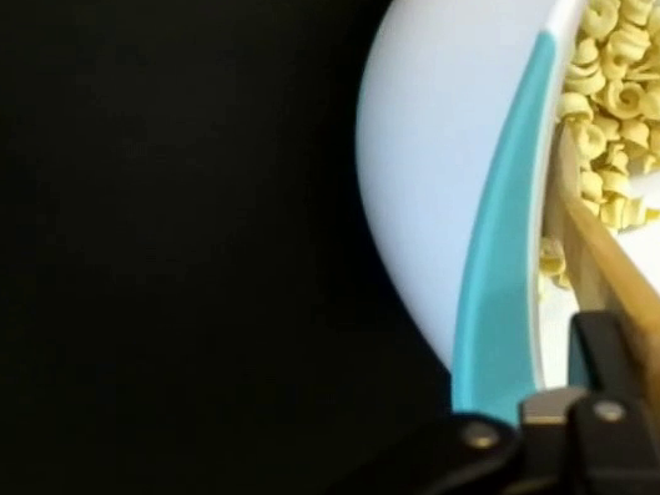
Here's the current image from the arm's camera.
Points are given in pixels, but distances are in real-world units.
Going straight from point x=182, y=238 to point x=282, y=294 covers 4.8cm.
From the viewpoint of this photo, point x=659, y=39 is 40.3cm away.
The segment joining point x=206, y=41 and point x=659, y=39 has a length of 20.6cm.
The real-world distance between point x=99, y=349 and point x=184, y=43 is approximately 10.6cm.
